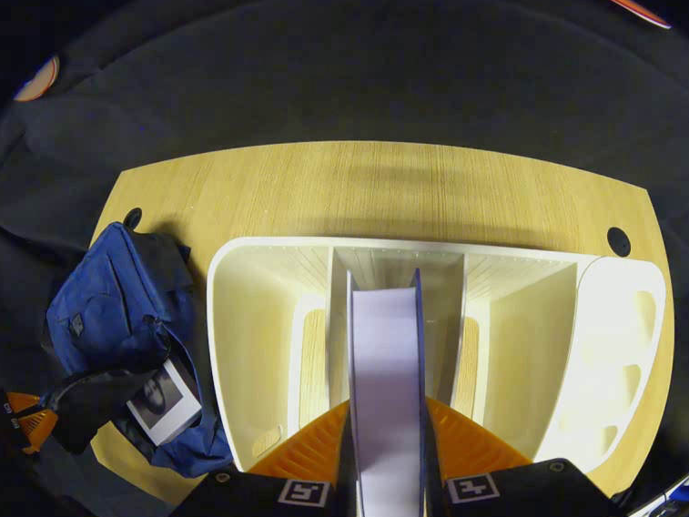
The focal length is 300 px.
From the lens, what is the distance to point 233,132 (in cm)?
38.8

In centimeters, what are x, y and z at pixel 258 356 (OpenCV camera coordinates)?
(-8.5, 10.4, 25.9)

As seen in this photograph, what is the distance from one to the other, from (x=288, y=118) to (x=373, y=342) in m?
0.356

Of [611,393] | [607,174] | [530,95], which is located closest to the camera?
[611,393]

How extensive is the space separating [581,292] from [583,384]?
0.254 ft

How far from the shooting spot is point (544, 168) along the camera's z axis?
36.1 centimetres

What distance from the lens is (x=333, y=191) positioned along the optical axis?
39.9cm

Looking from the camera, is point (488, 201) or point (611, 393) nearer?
point (611, 393)

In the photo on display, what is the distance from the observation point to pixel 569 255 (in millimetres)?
144

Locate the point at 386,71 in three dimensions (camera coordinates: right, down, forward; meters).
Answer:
(0.035, -0.219, 0.239)

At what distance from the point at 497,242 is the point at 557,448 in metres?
0.288

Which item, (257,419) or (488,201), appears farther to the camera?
(488,201)

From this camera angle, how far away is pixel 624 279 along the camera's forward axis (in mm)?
133

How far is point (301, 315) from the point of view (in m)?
0.342

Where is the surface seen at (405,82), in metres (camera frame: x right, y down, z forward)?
(0.057, -0.216, 0.254)

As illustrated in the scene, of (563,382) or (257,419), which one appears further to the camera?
(257,419)

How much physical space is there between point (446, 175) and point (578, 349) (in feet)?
1.035

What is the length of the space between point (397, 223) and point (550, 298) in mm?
229

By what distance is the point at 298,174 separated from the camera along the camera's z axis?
1.370ft

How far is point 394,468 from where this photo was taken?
0.102 m

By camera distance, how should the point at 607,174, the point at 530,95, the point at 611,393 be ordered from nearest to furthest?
the point at 611,393 → the point at 530,95 → the point at 607,174

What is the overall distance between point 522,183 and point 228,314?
1.377 feet

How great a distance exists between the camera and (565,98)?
0.666ft
